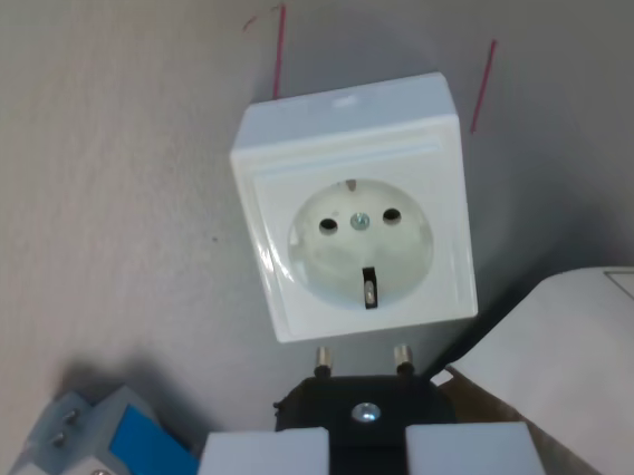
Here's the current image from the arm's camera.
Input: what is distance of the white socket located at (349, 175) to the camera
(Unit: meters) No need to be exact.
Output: That's 0.17 m.
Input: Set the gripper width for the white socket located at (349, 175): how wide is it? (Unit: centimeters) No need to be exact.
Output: That'd be about 6 cm.
